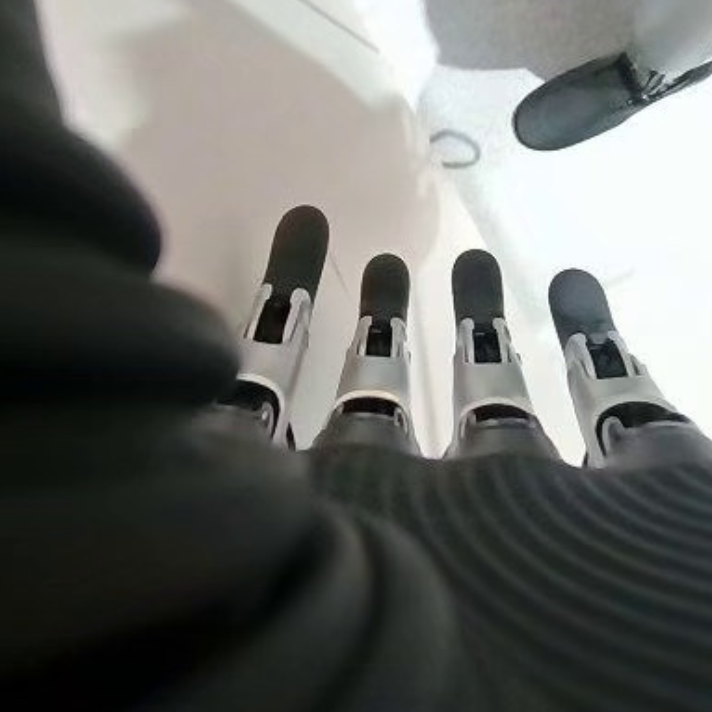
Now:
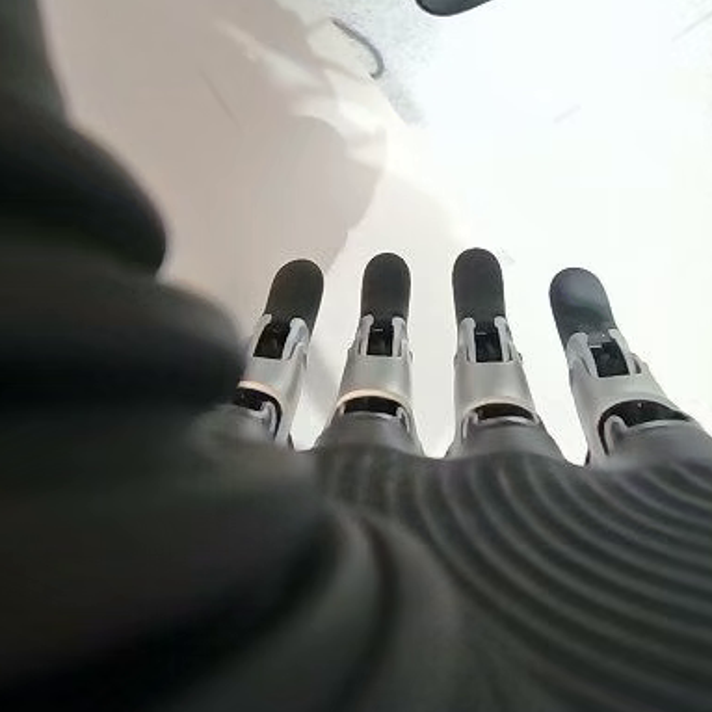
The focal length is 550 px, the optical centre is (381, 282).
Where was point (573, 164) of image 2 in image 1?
[664, 314]
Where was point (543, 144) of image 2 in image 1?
[632, 288]
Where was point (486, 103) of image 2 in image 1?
[574, 238]
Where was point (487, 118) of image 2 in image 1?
[574, 253]
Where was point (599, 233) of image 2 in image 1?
[686, 393]
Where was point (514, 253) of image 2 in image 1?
hidden
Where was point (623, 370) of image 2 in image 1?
on the gripper
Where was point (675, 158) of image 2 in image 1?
out of view
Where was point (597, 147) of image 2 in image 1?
[692, 300]
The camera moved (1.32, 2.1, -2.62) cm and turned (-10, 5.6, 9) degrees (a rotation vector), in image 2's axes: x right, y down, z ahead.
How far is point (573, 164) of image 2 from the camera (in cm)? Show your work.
In image 1: (664, 314)
Lens distortion: small
Without the rotation = (664, 314) rotated by (10, -5.6, -9) degrees = (596, 179)
Parallax in x = 596 − 573 = 23 px
Pixels from centre = 596 − 381 = 215 px
Depth = (focal length × move right − pixels from centre × move ahead) / parallax = (550 × 1.32 − 215 × (-2.62)) / 23 = (726 − (-563.3)) / 23 = 1289.3 / 23 = 56.1 cm
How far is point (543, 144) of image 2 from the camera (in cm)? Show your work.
In image 1: (632, 288)
Lens distortion: small
Without the rotation = (632, 288) rotated by (10, -5.6, -9) degrees = (564, 158)
Parallax in x = 564 − 543 = 21 px
Pixels from centre = 564 − 381 = 183 px
Depth = (focal length × move right − pixels from centre × move ahead) / parallax = (550 × 1.32 − 183 × (-2.62)) / 21 = (726 − (-479.46)) / 21 = 1205.46 / 21 = 57.4 cm
